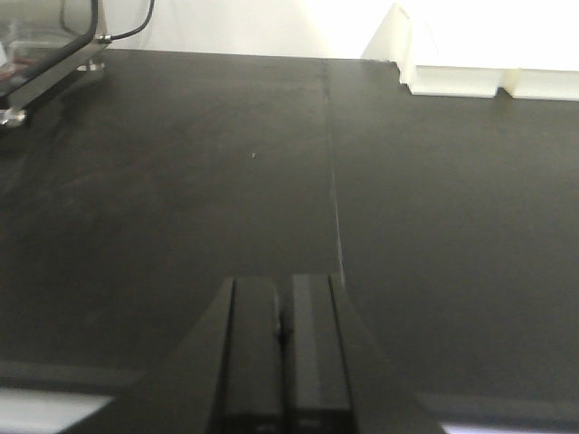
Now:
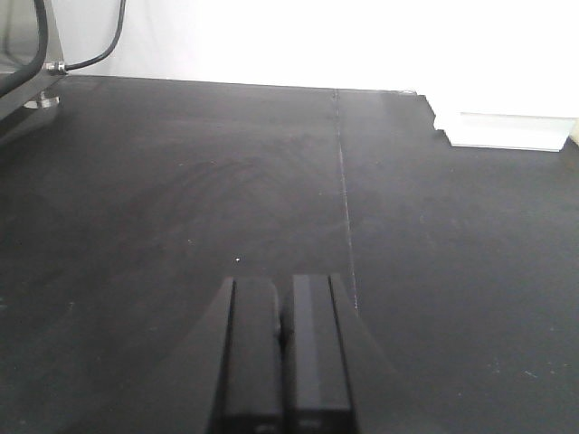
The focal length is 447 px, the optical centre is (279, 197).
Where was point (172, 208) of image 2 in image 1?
[202, 129]
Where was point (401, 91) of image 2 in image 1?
[377, 60]
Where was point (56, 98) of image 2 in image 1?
[101, 63]
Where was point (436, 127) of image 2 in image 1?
[401, 81]
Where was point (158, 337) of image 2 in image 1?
[203, 189]
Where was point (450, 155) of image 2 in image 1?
[411, 101]
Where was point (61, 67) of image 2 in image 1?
[107, 37]
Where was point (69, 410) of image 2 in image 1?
[154, 217]
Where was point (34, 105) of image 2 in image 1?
[85, 68]
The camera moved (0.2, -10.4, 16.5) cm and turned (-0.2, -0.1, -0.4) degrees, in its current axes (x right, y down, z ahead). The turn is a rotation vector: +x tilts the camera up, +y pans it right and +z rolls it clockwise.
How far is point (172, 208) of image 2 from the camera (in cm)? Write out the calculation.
Match in image 1: (202, 129)
Lens distortion: small
With the camera's turn undone = (202, 129) rotated by (0.2, 0.1, 0.4) degrees = (203, 127)
Shift in y = 127 - 208 = -81 px
Pixels from centre = 127 - 197 = -70 px
Depth = (focal length · move down - pixels from centre · move ahead) / shift = (447 · (-10.4) - (-70) · 16.5) / (-81) = (-4648.8 - (-1155)) / (-81) = -3493.8 / (-81) = 43.1 cm
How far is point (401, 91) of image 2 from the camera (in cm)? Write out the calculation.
Match in image 1: (377, 60)
Lens distortion: small
With the camera's turn undone = (377, 60) rotated by (0.2, 0.1, 0.4) degrees = (379, 59)
Shift in y = 59 - 91 = -32 px
Pixels from centre = 59 - 197 = -138 px
Depth = (focal length · move down - pixels from centre · move ahead) / shift = (447 · (-10.4) - (-138) · 16.5) / (-32) = (-4648.8 - (-2277)) / (-32) = -2371.8 / (-32) = 74.1 cm
